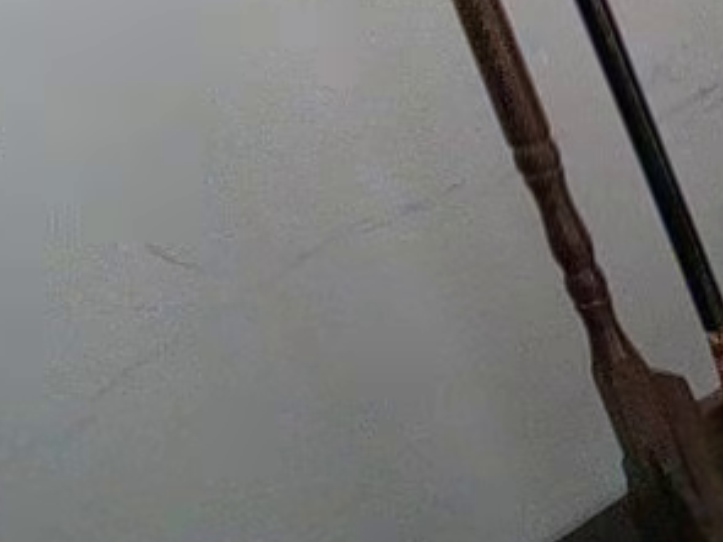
<question>The spot at (390,114) is less than 20 centimetres from camera, true?</question>
<answer>no</answer>
<question>Camera-to-spot at (366,194) range?</question>
<answer>The camera sees the spot at (366,194) at a depth of 42.4 centimetres.</answer>
<question>What's the distance between the spot at (82,150) and the spot at (366,194)?</question>
<answer>As the crow flies, the spot at (82,150) to the spot at (366,194) is 11.5 centimetres.</answer>
<question>Please determine how far apart the spot at (84,283) and the spot at (464,351) are.</question>
<answer>Measured in 3D, the distance from the spot at (84,283) to the spot at (464,351) is 16.5 centimetres.</answer>
<question>In this photo, does the spot at (567,74) lie less than 31 centimetres from the point the shot was taken from?</question>
<answer>no</answer>
<question>Estimate the distance from the camera to the spot at (464,351).</question>
<answer>From the viewpoint of this photo, the spot at (464,351) is 44.9 centimetres away.</answer>
